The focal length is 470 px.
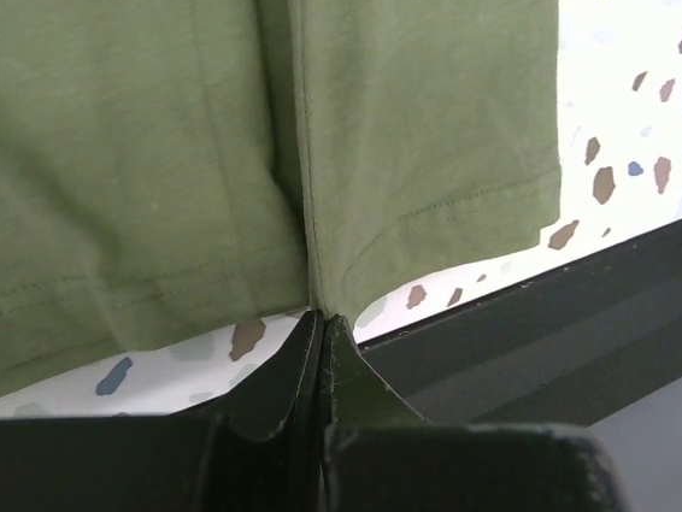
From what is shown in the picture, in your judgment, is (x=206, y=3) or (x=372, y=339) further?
(x=372, y=339)

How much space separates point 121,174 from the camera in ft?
0.449

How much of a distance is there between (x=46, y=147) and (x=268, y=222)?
66 mm

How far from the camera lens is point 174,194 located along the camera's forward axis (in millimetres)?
143

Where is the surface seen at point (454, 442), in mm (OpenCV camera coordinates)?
(8, 13, 33)

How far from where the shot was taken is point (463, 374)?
222 mm

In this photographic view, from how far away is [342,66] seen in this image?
0.146m

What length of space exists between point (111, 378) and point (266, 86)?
111 mm

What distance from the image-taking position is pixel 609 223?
22.9cm

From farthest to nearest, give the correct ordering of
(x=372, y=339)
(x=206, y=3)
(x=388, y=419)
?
(x=372, y=339)
(x=206, y=3)
(x=388, y=419)

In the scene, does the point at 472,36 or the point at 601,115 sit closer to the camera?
the point at 472,36

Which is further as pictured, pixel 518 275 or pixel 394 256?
pixel 518 275

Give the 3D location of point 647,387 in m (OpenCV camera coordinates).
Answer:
(0.190, 0.082, 0.286)

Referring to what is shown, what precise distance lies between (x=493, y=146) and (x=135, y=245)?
13.1 centimetres

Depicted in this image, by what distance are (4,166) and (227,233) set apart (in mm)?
62

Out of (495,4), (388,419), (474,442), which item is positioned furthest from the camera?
(495,4)

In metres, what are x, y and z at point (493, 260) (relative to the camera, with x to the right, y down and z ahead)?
(0.068, 0.002, 0.208)

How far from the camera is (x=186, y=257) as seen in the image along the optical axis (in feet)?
0.496

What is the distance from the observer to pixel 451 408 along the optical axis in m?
0.226

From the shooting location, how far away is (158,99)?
5.25 inches

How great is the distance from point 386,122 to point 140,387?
0.413 feet

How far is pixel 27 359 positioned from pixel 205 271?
57mm

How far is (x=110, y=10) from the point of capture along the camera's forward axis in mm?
123
